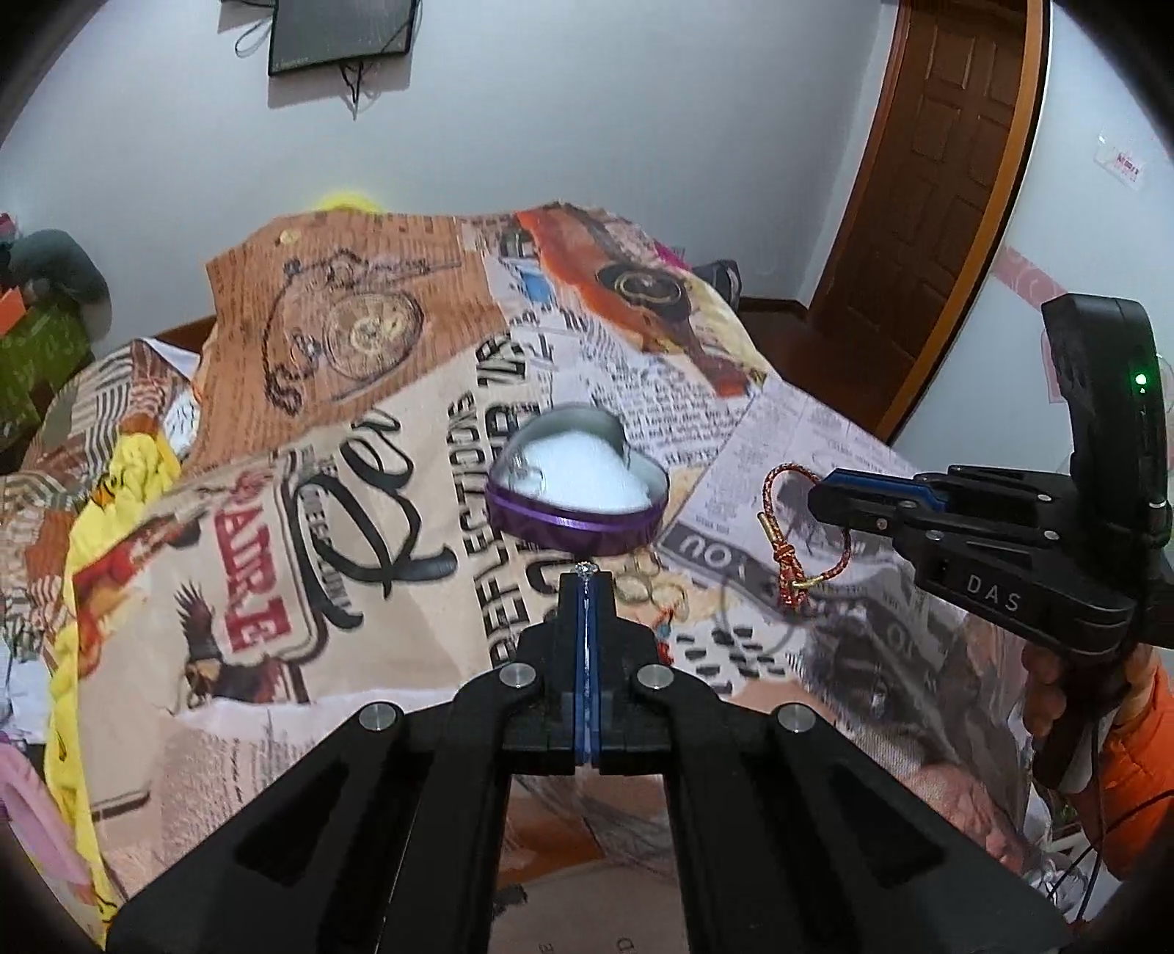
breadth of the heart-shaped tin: 97 millimeters.
